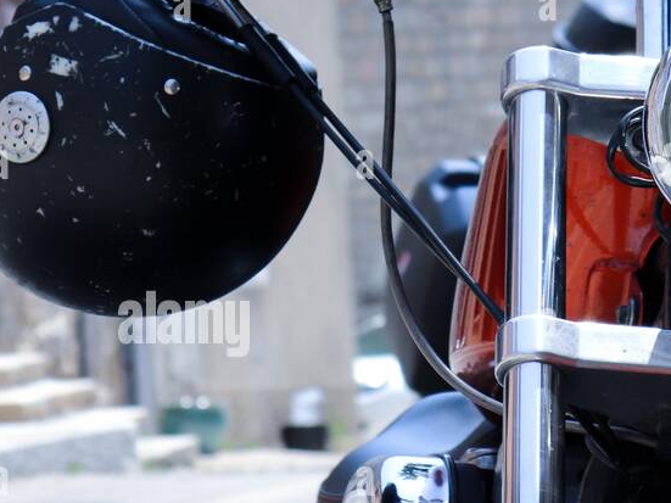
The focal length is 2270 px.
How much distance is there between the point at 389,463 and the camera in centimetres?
247

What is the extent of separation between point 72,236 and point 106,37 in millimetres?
216

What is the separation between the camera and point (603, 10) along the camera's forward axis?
12.4ft

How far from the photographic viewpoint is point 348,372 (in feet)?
68.5

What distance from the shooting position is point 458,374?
2.53 metres

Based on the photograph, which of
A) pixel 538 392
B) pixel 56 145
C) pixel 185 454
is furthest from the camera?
pixel 185 454

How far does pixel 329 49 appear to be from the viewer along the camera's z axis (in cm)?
2106

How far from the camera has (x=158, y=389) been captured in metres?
20.2

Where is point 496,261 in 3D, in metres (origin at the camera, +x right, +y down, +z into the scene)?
(0.17, 0.01, 2.43)

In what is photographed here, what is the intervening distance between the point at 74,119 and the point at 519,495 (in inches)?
26.9

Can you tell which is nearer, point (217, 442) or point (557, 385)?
point (557, 385)

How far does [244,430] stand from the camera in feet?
67.6

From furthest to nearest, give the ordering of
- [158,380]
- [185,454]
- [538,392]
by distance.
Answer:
[158,380] → [185,454] → [538,392]

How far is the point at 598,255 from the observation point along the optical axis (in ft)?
7.21

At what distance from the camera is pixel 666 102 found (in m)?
2.01

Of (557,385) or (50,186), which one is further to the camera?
(50,186)

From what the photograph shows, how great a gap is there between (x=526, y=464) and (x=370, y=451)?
0.95 m

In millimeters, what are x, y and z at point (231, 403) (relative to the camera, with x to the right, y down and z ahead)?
(-941, 1386, 20625)

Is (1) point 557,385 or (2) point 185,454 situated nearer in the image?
(1) point 557,385

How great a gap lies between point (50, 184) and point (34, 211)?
4cm

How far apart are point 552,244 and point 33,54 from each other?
0.65 metres

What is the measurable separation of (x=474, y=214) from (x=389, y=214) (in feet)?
0.40

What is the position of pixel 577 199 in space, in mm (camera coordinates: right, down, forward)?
(231, -50, 2197)
